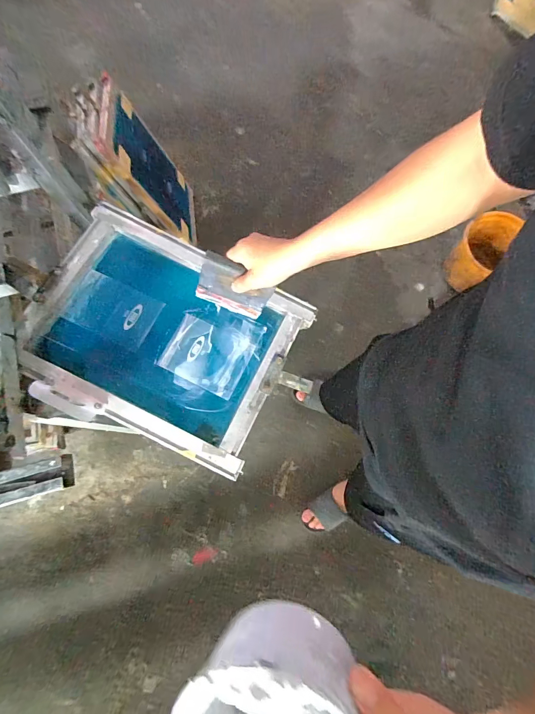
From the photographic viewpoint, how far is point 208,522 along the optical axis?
127.7 cm

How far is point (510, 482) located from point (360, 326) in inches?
49.38

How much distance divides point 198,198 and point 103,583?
5.097 ft

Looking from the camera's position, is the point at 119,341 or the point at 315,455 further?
the point at 315,455

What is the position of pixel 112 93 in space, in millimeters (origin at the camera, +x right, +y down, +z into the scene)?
(-505, -861, 1176)

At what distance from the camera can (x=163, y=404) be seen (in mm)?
683

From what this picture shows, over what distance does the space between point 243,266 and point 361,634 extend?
48.49 inches

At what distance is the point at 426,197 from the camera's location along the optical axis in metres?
0.388

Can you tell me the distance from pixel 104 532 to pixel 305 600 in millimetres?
747

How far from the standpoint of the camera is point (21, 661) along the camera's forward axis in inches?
47.97

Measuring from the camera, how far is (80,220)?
78.4cm

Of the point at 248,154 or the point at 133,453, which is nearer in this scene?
the point at 133,453

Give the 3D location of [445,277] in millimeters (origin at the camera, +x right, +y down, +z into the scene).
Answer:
(741, -330, 1499)

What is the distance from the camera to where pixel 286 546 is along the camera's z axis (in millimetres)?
1272

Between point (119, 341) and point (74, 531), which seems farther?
point (74, 531)

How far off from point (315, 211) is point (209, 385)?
124.4 centimetres

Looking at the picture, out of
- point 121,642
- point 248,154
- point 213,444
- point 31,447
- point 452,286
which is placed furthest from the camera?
point 248,154

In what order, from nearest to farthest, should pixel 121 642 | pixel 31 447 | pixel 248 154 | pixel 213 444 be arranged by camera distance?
pixel 213 444, pixel 31 447, pixel 121 642, pixel 248 154

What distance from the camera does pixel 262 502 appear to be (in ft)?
4.242

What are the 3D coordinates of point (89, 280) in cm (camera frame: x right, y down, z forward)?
(-35.8, -15.5, 72.7)

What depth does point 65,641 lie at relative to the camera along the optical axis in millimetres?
1245

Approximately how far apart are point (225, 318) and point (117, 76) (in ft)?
6.092

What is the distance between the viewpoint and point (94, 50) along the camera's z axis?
68.60 inches
